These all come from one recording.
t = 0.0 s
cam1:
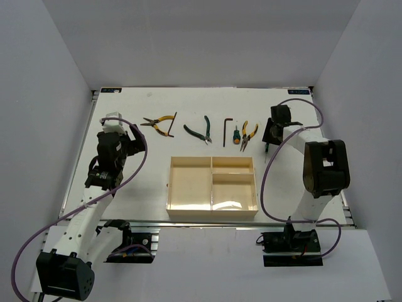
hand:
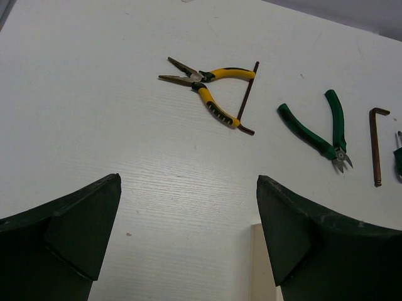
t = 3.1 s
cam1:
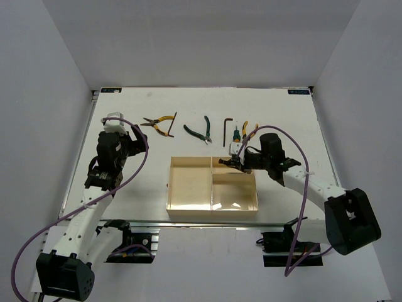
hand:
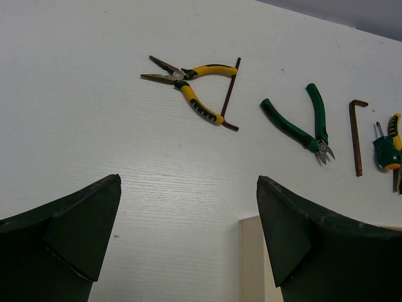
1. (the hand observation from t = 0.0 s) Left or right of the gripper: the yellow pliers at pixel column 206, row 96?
right
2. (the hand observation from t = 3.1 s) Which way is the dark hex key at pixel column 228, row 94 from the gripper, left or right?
right
